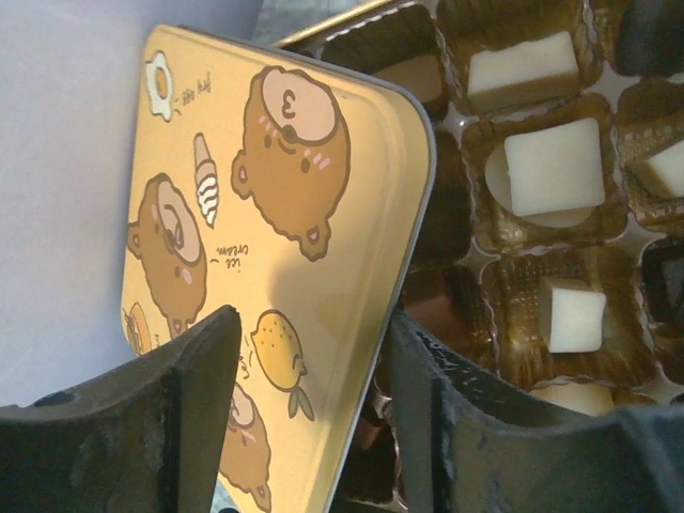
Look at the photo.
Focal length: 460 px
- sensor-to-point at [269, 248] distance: 0.163 m
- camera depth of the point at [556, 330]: 0.147 m
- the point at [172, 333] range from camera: 0.232 m
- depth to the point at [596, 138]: 0.141 m
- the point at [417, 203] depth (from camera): 0.125 m
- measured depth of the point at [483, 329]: 0.154 m
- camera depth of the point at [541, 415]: 0.066 m
